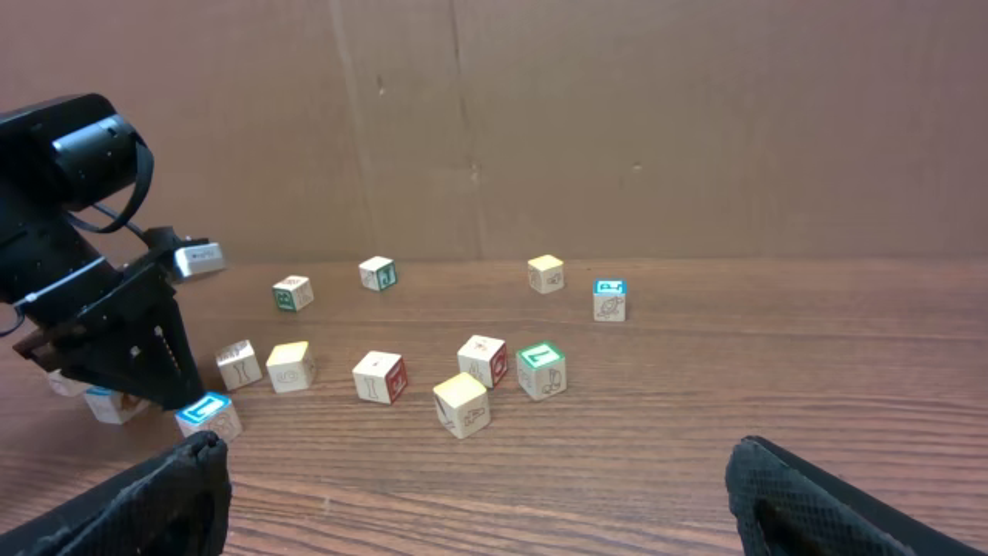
nearest pick (the pale cube at (541, 357), the blue-faced cube at (609, 288)): pale cube
the wooden cube at (460, 393) - width (m): 0.04
true width of the pale cube at (541, 357) (m): 0.04
the wooden cube at (460, 393) depth from viewpoint (m): 0.36
